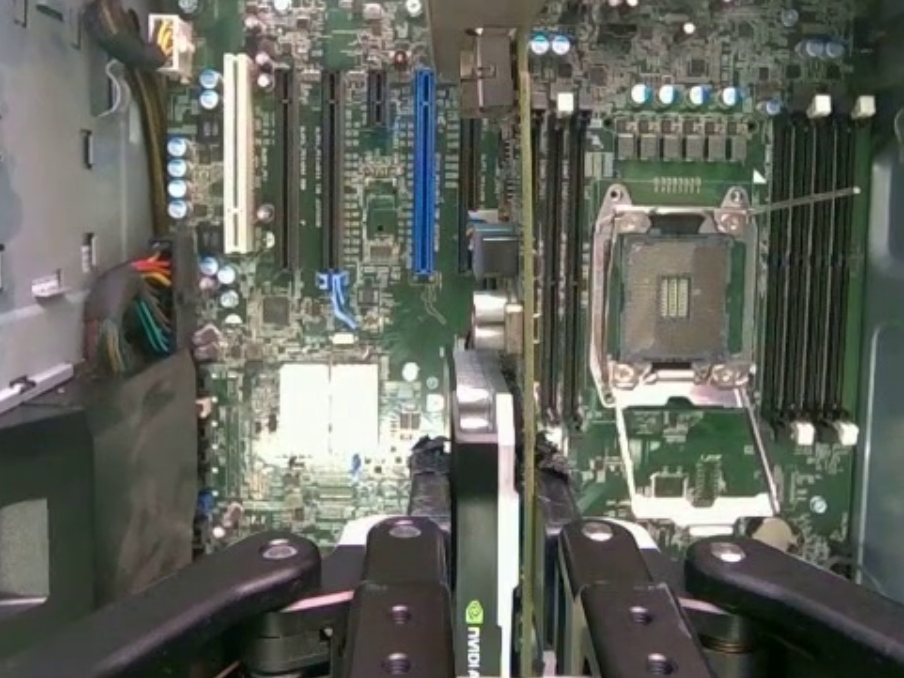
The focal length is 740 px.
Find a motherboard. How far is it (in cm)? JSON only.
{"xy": [701, 117], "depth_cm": 33.7}
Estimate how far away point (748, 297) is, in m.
0.343
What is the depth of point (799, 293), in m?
0.342
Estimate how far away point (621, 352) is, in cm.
34.0
